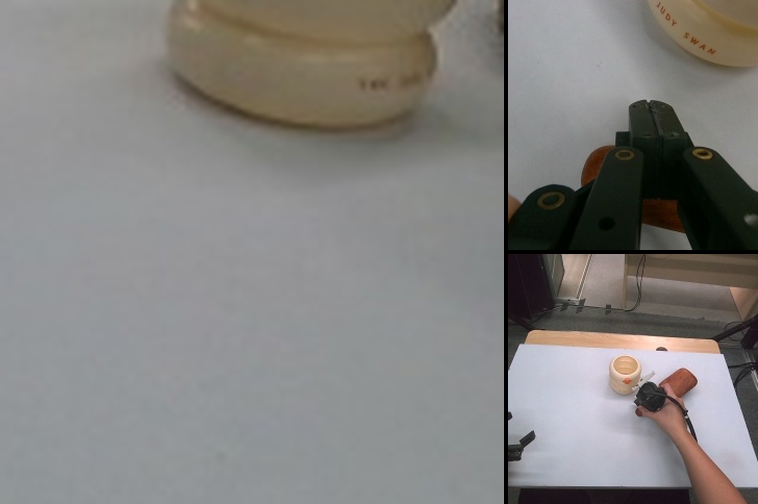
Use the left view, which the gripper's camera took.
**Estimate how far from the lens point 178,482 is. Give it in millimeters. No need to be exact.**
214 mm.

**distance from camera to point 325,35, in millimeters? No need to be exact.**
370 mm.

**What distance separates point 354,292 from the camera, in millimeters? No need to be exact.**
296 mm.

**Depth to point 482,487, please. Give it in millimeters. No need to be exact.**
235 mm.

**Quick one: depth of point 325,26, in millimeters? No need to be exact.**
367 mm.

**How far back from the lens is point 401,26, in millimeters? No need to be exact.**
375 mm.

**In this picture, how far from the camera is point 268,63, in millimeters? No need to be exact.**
375 mm.

